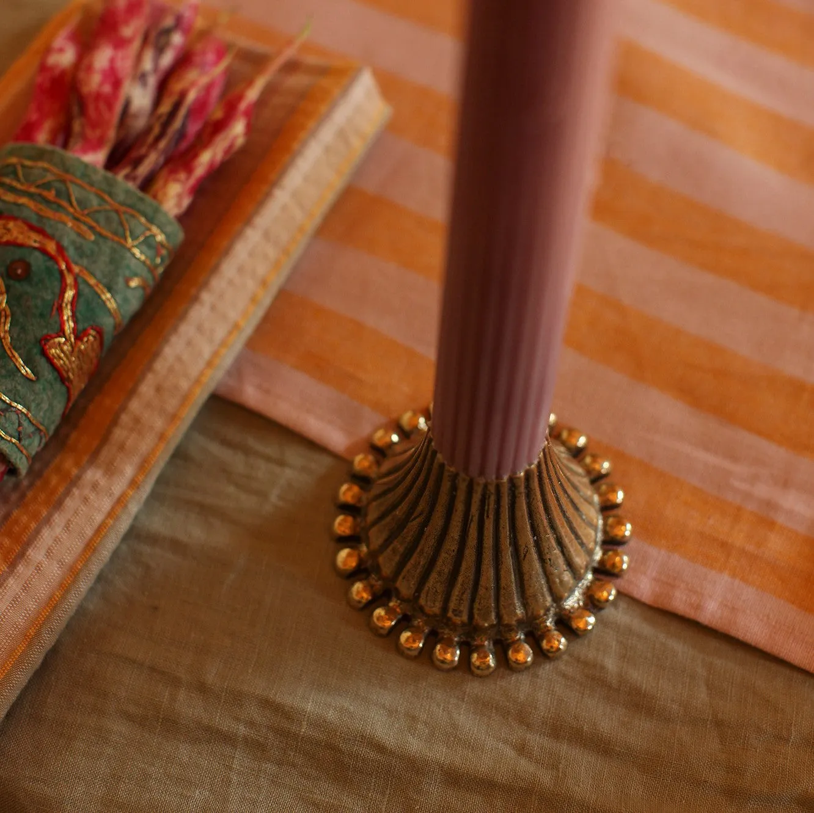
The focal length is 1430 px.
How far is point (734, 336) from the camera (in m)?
0.32
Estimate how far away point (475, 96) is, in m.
0.21
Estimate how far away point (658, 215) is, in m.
0.34
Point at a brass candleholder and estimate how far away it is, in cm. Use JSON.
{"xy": [480, 546], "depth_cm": 27.1}
